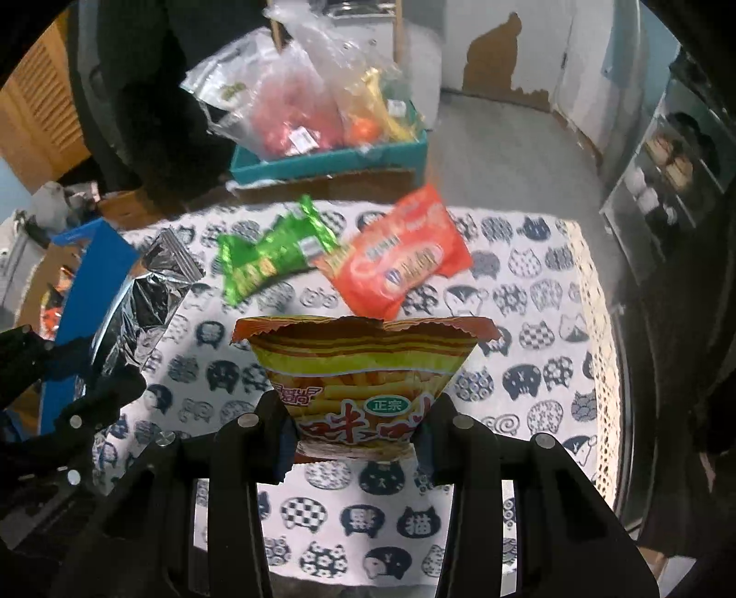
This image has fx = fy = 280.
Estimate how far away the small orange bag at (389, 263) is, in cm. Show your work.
Actual size: about 13.5 cm
Opposite edges: (342, 295), (453, 221)
Apparent size = sqrt((453 - 342)^2 + (295 - 221)^2) = 133 px
Depth = focal length * actual size / apparent size = 280 * 13.5 / 133 = 28.4 cm
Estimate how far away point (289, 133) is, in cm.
39.8
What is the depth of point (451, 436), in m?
0.075
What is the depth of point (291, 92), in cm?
35.2
